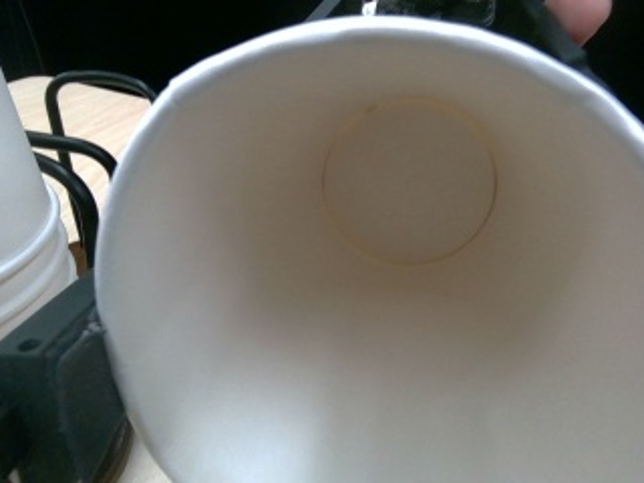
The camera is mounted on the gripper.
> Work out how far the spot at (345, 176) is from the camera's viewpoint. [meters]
0.124
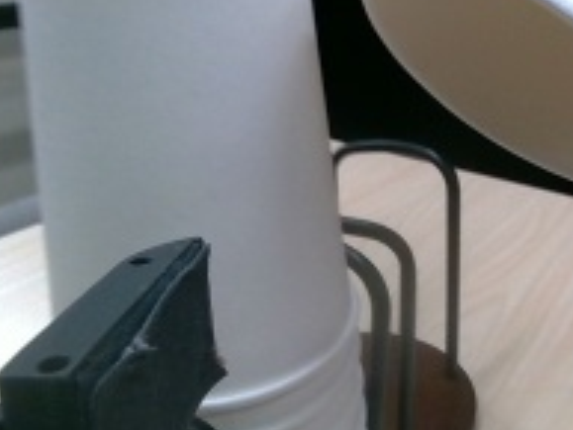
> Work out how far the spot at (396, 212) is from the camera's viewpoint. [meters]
0.548
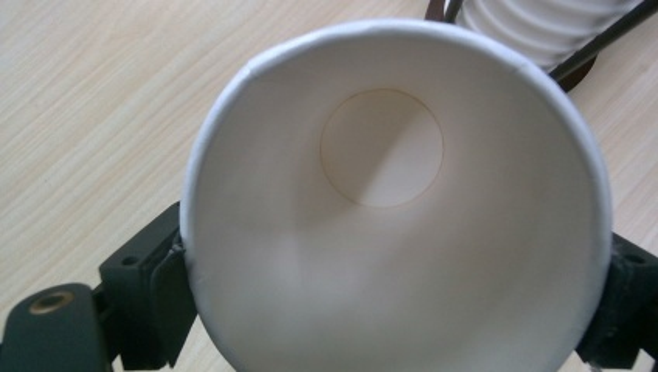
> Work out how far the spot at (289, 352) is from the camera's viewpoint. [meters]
0.085
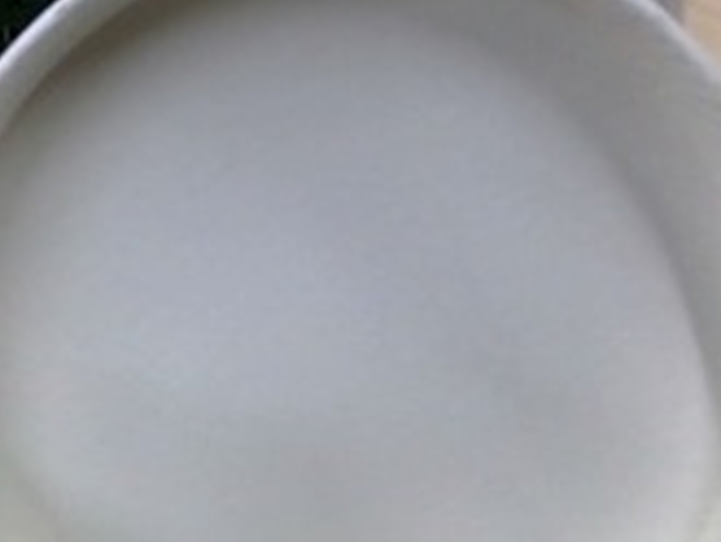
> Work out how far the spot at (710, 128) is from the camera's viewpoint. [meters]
0.076
